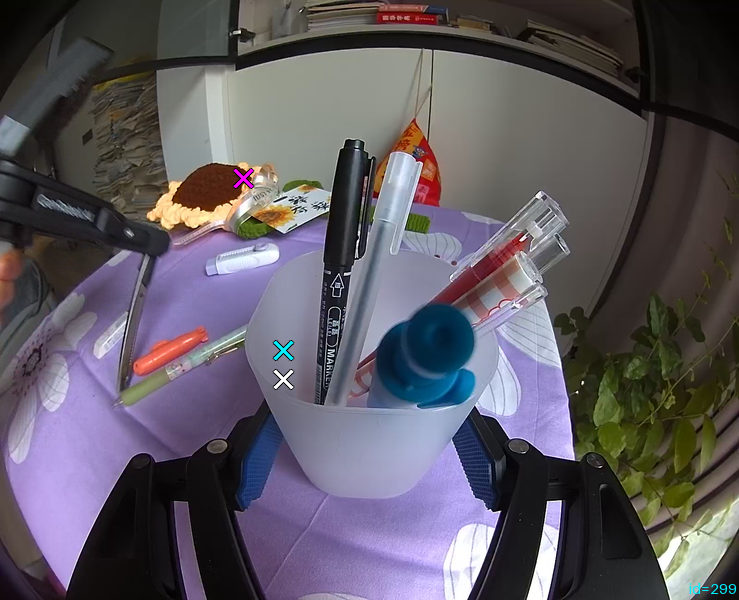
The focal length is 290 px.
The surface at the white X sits 0.109 m from the camera.
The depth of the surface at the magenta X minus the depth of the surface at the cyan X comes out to 0.257 m.
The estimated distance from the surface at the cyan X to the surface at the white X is 0.013 m.
